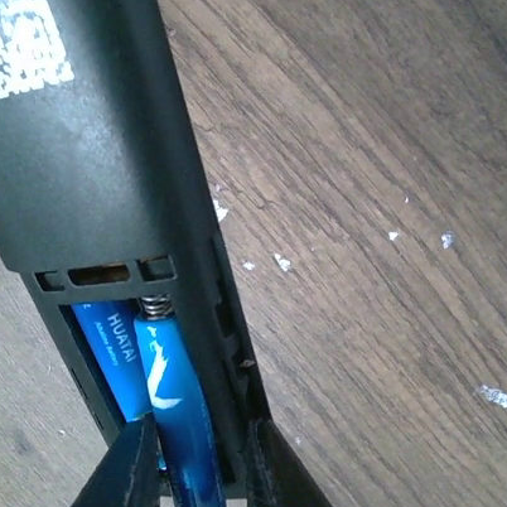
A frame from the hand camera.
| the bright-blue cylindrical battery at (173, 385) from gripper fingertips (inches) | 0.8 |
